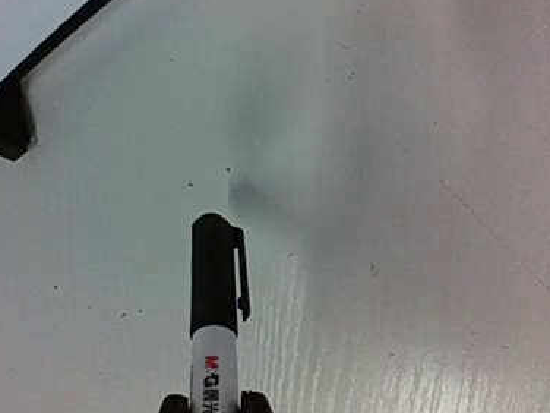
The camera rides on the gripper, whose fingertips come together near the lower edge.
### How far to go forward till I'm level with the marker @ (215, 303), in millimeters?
25 mm

